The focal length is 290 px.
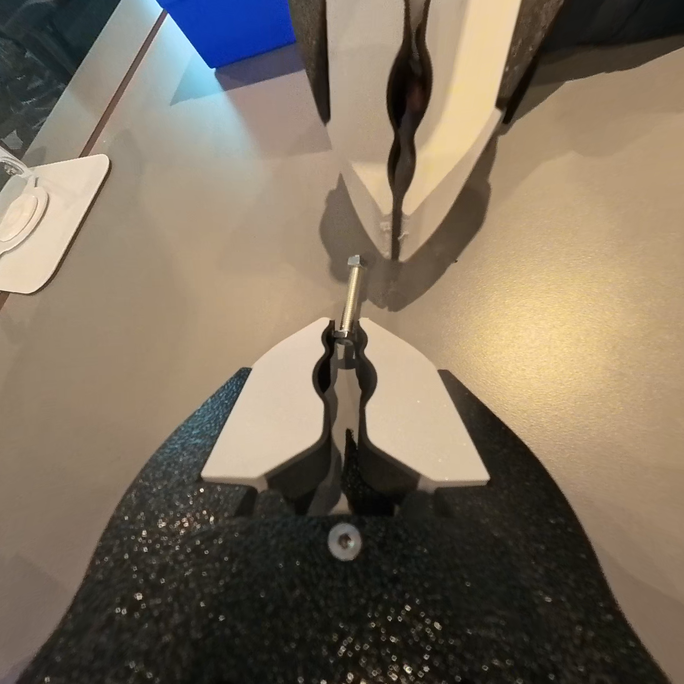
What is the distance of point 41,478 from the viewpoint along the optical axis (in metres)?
0.197

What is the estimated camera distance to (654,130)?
0.133m

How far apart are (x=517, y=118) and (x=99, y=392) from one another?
0.317 m

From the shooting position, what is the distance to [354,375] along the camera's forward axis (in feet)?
0.478

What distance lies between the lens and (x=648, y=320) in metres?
0.112

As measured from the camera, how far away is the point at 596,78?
15.1cm

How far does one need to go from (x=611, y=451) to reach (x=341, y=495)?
106 mm

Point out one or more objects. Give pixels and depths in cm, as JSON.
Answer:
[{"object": "white mat", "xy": [55, 222], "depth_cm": 30.2}, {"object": "beige table", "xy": [185, 333], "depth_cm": 19.5}, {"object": "nut", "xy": [340, 335], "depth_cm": 12.5}, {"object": "blue box", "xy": [229, 29], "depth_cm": 25.7}]

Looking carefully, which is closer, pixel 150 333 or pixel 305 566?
pixel 305 566

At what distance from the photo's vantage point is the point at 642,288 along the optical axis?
11.6 centimetres

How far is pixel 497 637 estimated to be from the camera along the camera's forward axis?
1.57 inches

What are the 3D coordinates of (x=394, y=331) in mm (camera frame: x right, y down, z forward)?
(27, -5, 146)

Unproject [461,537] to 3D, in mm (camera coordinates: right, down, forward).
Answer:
(21, 34, 51)

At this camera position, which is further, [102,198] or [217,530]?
[102,198]

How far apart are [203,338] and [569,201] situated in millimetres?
215

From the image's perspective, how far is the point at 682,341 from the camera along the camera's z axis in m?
0.107

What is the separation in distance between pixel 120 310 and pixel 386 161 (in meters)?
0.228

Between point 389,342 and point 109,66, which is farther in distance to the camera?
point 109,66
